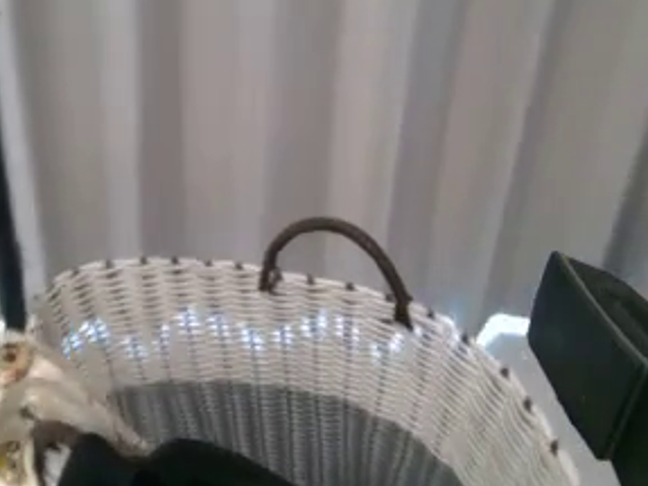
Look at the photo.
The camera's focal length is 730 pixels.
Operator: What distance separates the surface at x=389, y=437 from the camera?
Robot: approximately 0.727 meters
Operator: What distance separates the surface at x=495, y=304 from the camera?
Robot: approximately 1.434 meters
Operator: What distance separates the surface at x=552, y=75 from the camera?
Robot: approximately 1.255 meters
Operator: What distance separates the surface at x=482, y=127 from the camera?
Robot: approximately 1.263 meters
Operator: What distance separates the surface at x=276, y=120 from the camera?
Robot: approximately 1.187 meters
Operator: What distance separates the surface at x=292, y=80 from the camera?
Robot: approximately 1.168 meters
